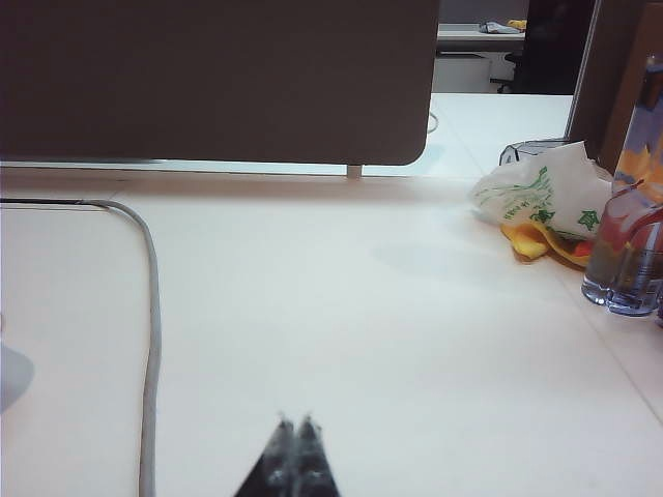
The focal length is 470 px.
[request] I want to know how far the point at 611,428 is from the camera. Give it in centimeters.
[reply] About 28.8cm.
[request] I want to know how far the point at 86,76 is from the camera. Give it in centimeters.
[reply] About 61.6cm.
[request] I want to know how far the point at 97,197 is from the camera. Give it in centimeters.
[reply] About 62.4cm.
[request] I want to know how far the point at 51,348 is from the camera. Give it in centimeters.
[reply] About 35.6cm.
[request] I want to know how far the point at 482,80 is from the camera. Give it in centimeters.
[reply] About 331.4cm.
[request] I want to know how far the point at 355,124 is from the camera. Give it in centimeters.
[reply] About 61.8cm.
